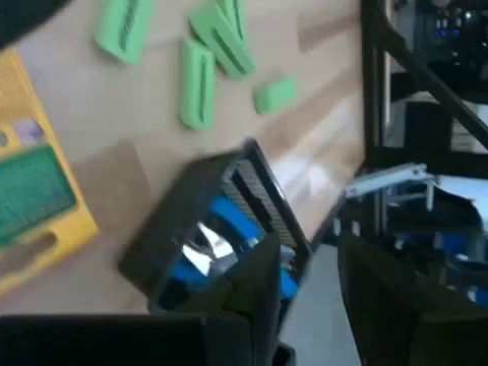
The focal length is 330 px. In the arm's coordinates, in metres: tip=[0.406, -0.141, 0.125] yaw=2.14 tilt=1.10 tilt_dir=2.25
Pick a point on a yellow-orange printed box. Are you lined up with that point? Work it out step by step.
Yellow-orange printed box: pixel (11, 198)
Going straight down, the gripper lands at: (82, 196)
Error right in the picture ≈ -0.029 m
Error up in the picture ≈ 0.007 m
Picture right, in the arm's axes = (cos(yaw), sin(yaw)) = (cos(2.14), sin(2.14)) = (-0.539, 0.842)
Picture up, in the arm's axes = (-sin(yaw), cos(yaw)) = (-0.842, -0.539)
Move = error right × picture right + error up × picture up = -0.029 × (-0.539, 0.842) + 0.007 × (-0.842, -0.539) = (0.010, -0.028) m
Target = tip + move = (0.406, -0.141) + (0.010, -0.028) = (0.416, -0.169) m
Distance to move = √(0.010² + (-0.028)²) = 0.030 m
Lined up (within 0.02 m)? 0.030 ≥ 0.02, so no
